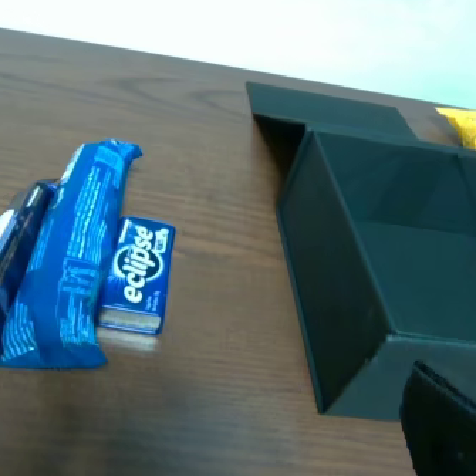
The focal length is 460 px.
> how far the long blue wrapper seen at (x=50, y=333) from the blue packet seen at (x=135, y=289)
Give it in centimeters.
about 5.8 cm
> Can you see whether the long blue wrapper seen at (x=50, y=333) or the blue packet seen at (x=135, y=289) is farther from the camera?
the blue packet
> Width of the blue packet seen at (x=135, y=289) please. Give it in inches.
about 1.4 in
